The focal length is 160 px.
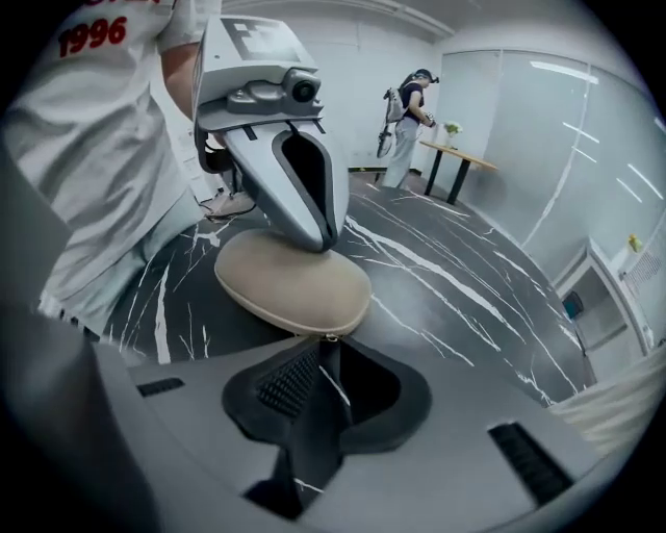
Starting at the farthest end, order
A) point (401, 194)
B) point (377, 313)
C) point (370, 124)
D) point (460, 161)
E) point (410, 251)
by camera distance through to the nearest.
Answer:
1. point (370, 124)
2. point (460, 161)
3. point (401, 194)
4. point (410, 251)
5. point (377, 313)

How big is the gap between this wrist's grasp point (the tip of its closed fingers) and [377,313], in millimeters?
64

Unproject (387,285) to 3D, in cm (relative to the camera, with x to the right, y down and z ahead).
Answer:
(6.1, 2.7, 16.9)

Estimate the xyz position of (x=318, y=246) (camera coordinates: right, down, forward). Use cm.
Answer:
(-0.9, -1.0, 10.6)

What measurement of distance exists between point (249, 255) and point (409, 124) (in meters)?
2.06

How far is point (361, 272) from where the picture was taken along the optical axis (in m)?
0.13

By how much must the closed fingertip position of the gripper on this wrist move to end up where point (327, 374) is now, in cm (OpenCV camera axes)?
(0.3, 3.8, 0.4)

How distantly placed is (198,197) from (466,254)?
3012mm

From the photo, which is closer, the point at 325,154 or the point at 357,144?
the point at 325,154

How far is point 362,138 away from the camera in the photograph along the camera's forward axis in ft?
7.48

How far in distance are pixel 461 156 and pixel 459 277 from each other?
1753 millimetres

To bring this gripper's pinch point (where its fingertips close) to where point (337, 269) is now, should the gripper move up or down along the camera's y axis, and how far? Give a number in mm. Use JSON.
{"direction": "up", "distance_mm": 47}

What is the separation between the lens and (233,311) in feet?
0.48

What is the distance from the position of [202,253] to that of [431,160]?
132.88 inches

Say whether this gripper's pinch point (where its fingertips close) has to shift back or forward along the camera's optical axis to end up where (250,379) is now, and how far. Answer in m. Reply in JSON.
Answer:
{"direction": "back", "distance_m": 0.060}

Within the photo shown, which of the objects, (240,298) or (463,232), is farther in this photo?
(463,232)

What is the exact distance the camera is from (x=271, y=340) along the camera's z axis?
129 mm

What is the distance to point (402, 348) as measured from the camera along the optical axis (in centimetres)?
12.2

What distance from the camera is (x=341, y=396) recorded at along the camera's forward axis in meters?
0.10

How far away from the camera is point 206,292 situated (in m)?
0.16

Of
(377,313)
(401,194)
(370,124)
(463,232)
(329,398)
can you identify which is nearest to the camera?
(329,398)

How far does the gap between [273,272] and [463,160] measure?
2.12m

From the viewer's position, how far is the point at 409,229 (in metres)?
0.24

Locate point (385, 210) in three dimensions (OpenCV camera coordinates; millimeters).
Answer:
(102, -98, 286)

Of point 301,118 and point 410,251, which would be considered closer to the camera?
point 301,118

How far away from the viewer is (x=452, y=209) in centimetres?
30.2

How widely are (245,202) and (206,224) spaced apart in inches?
4.00
